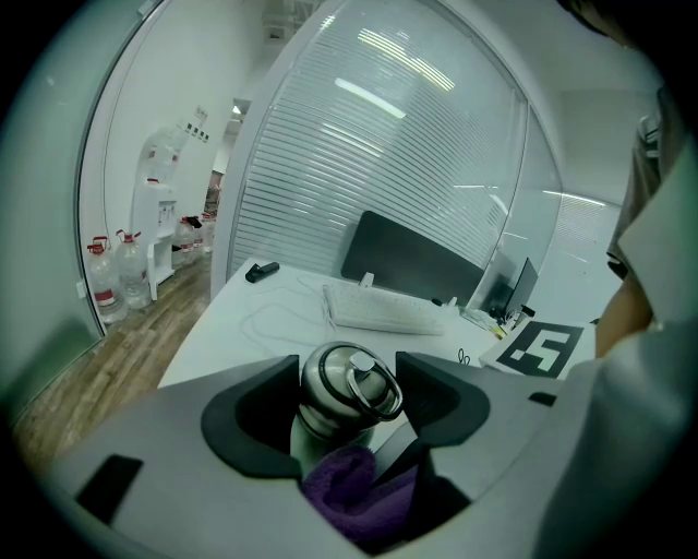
Which lies at a shorter distance from the camera: pixel (401,199) or pixel (287,180)? pixel (287,180)
is the steel drink container at (349,391) further away than 4 centimeters from cam
True or false? true
Taking depth into account, what's the distance between pixel (394,173) and the steel drink container at (349,391), in centimeters? 64.1 centimeters
Find the distance between pixel (394,173) and the camera. Report lengths in centimeters. 52.2 centimeters
i need the depth for pixel (239,299)
Report lengths in centimeters. 29.0 centimeters
I'd like the distance from the camera to pixel (418,349). Report lengths in centimeters. 35.0 centimeters
